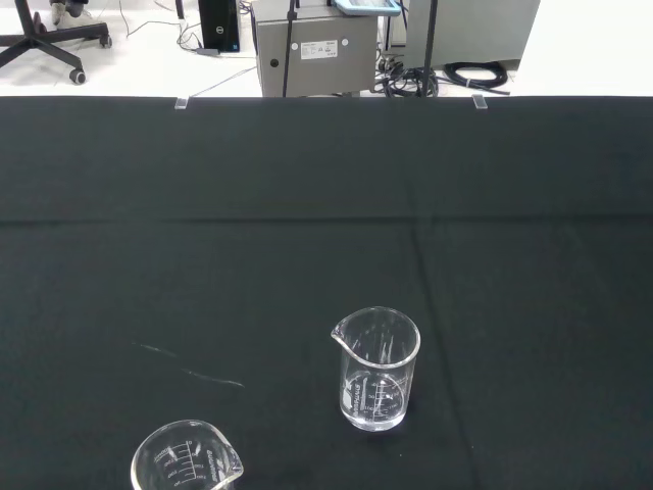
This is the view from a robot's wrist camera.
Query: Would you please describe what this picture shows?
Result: Clear glass beakers stand on a black cloth-covered surface, with a grey metal box, cables and part of a wheeled chair on the pale floor behind.
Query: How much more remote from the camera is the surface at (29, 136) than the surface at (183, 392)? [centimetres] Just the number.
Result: 34.2
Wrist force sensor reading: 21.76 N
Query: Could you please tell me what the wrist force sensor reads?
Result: The wrist force sensor reads 21.76 N.
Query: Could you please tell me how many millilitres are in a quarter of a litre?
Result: 250 millilitres
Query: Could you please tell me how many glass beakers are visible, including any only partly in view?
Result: There are two glass beakers visible.
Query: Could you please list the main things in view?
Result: Glass beakers, black cloth, grey metal box, cables, chair base
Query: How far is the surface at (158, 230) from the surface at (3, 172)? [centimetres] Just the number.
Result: 26.5
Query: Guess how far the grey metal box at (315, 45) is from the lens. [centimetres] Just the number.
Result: 207.4
